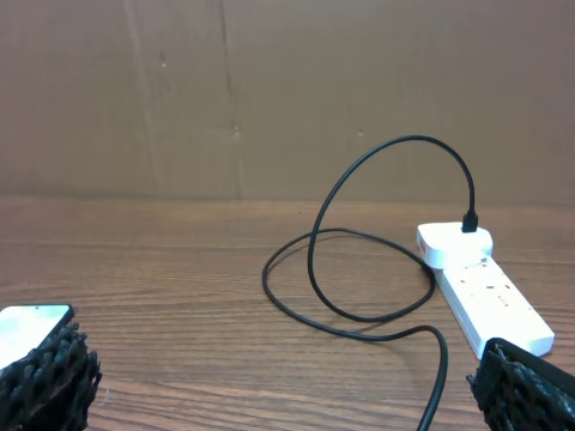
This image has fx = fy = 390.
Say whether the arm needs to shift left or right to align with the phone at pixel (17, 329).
Left
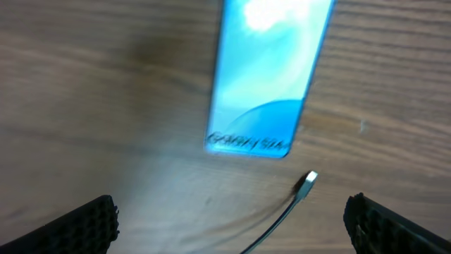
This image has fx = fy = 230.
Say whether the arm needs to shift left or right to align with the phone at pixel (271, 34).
Right
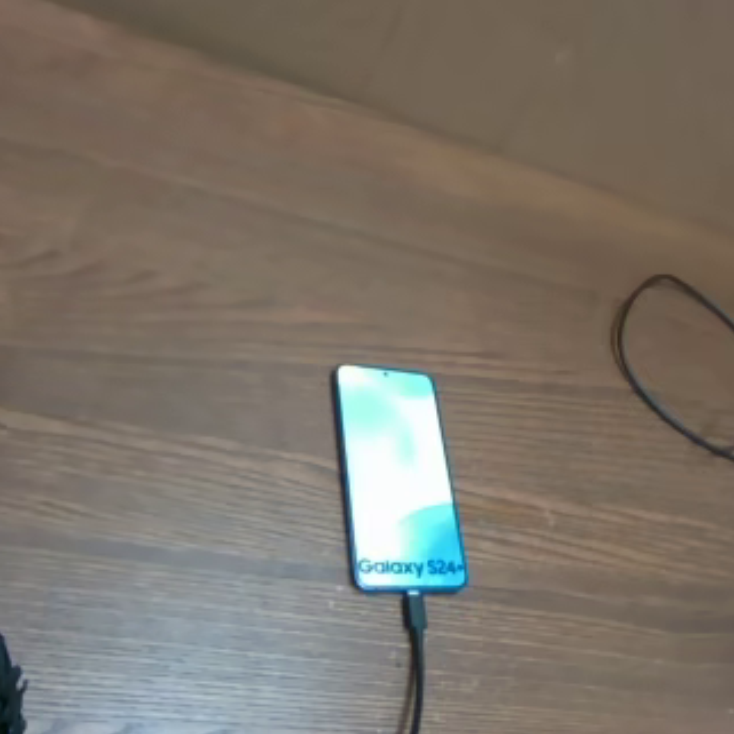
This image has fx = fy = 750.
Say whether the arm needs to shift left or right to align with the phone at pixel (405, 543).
Right
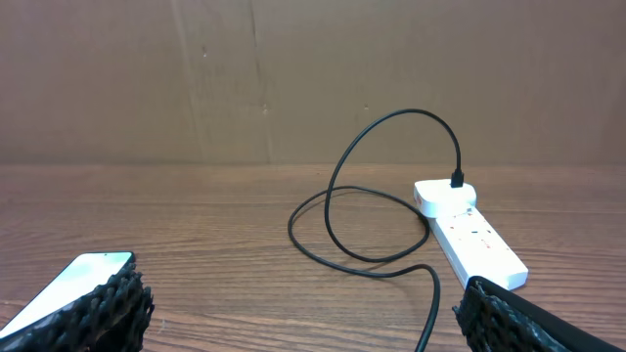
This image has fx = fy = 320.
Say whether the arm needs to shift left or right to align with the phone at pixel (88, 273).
Left
